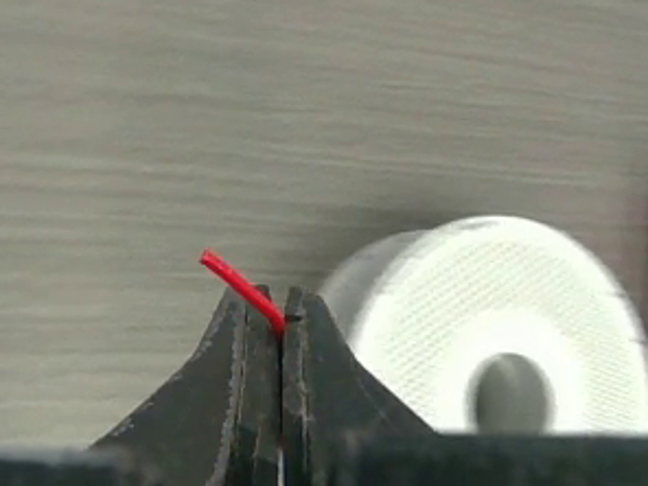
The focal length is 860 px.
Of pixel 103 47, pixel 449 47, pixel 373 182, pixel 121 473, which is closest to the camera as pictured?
pixel 121 473

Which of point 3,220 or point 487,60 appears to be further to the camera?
point 487,60

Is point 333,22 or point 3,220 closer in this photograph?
point 3,220

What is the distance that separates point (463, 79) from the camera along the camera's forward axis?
54.6 centimetres

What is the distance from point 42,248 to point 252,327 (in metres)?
0.322

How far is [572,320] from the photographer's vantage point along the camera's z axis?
47.5cm

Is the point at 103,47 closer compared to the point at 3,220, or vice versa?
the point at 3,220

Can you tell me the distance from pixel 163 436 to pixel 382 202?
1.408 ft

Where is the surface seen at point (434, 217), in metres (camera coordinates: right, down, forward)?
(0.066, -0.016, 0.522)

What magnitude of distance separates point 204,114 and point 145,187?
0.173ft

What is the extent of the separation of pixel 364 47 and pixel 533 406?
228 mm

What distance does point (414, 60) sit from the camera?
0.530 m

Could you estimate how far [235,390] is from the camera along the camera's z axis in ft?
0.313

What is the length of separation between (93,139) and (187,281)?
3.44 inches

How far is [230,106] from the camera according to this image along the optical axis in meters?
0.469

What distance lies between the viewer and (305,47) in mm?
495

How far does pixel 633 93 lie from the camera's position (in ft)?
2.014

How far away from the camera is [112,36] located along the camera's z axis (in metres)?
0.443

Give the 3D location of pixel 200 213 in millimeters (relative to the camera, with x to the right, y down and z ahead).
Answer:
(-66, -16, 454)

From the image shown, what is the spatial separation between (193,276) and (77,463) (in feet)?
1.374

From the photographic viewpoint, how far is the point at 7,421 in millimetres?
399

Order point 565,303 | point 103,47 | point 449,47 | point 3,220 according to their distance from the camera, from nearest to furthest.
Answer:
point 3,220, point 103,47, point 565,303, point 449,47

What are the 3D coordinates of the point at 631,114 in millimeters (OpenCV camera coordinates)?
(218, -91, 611)
